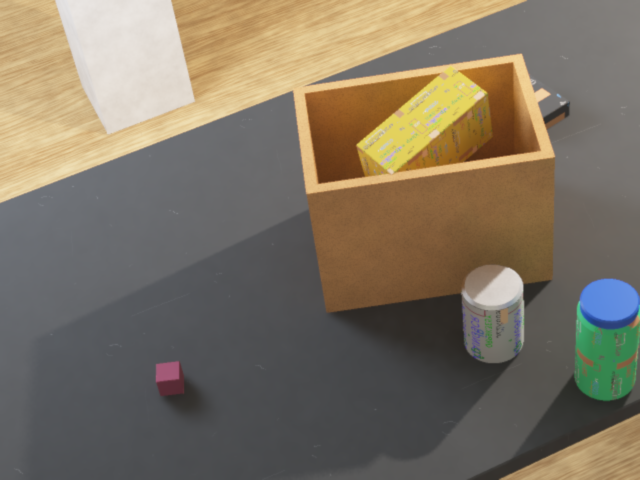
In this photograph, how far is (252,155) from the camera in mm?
1981

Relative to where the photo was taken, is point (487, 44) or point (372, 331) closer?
point (372, 331)

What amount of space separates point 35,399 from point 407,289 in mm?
500

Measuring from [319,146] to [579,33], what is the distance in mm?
544

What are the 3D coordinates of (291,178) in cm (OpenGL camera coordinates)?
(-4.1, 8.9, -193.7)

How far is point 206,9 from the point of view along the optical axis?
3.762 meters

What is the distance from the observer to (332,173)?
1.830m

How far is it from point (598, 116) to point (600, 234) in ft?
0.785

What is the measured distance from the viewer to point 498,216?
165.3cm

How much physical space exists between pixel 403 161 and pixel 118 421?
48.2 cm

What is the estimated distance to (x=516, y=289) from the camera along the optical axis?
1.598 metres

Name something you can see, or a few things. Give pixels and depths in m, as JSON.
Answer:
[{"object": "cube", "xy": [170, 378], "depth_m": 1.667}, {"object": "can", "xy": [492, 313], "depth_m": 1.588}]

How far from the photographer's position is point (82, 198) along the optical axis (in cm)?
195.8

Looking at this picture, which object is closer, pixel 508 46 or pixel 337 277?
pixel 337 277

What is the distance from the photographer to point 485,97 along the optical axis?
163.8 cm

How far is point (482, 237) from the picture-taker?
1.677m

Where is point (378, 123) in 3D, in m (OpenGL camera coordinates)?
(0.078, 0.155, -1.773)
